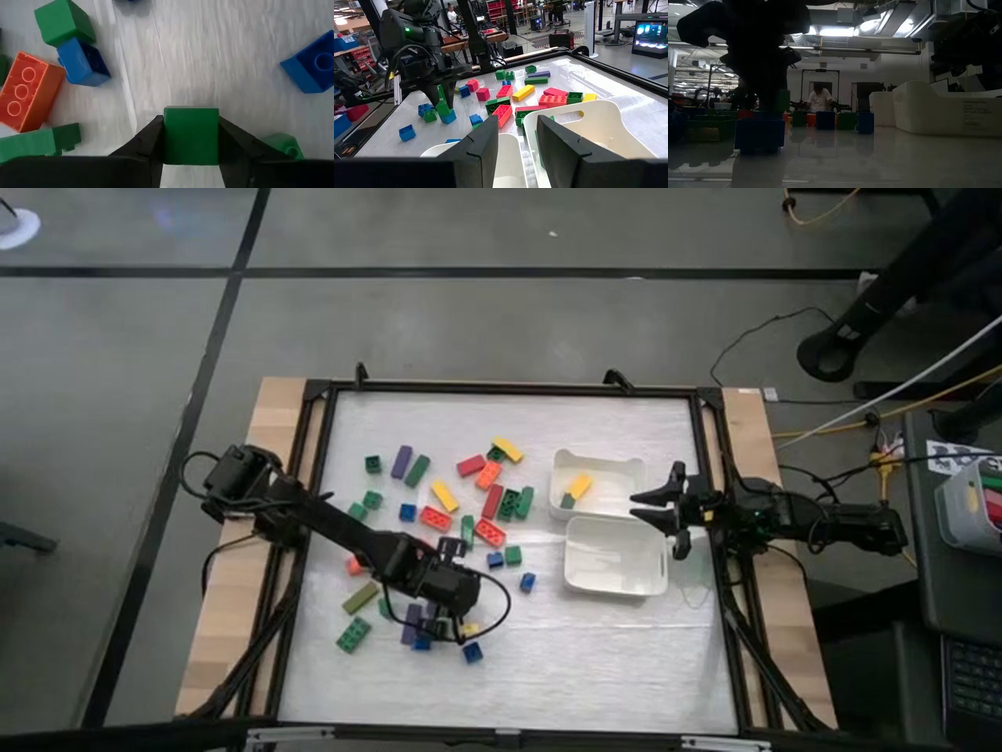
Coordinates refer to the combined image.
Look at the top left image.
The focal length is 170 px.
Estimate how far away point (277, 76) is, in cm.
14.1
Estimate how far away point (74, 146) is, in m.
0.152
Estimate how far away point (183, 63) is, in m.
0.150
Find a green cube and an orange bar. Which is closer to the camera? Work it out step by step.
Green cube: at (191, 135), depth ≈ 9.0 cm
Orange bar: at (26, 91), depth ≈ 14.6 cm
Compare the depths: 9.0 < 14.6
Closer: green cube
